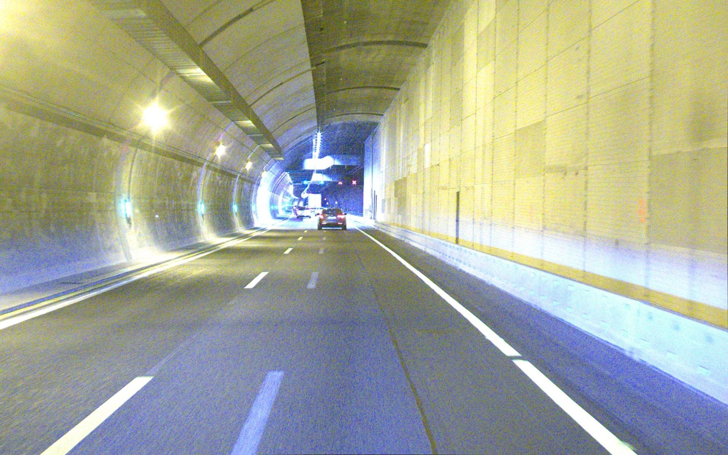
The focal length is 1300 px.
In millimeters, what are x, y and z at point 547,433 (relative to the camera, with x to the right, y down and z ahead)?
(1230, 1388, 8602)

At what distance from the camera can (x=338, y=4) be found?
1632 inches

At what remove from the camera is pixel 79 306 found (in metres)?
19.1

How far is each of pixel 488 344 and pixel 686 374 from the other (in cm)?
329

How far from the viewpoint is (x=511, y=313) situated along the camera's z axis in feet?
58.9

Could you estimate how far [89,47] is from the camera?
2377 cm

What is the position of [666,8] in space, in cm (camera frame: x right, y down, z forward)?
(361, -252, 1539)

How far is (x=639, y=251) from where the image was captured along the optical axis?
1657 centimetres

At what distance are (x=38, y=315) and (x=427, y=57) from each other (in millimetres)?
42740

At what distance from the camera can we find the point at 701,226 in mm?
13668

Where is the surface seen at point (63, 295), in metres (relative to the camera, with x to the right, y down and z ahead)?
(-4.78, 1.15, 20.81)

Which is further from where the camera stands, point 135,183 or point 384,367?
point 135,183

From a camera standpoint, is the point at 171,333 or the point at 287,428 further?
the point at 171,333

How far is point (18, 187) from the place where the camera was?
2239cm

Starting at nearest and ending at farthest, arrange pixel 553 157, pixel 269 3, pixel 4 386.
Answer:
pixel 4 386, pixel 553 157, pixel 269 3

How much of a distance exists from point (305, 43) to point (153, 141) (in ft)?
32.5

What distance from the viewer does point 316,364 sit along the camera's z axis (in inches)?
478

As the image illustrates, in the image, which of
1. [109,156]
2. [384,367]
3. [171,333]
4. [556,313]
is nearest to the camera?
[384,367]

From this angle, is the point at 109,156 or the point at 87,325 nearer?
the point at 87,325

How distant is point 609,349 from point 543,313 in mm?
4388

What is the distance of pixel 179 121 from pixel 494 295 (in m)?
19.7

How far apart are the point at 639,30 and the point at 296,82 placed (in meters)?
38.8

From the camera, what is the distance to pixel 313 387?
34.9 ft
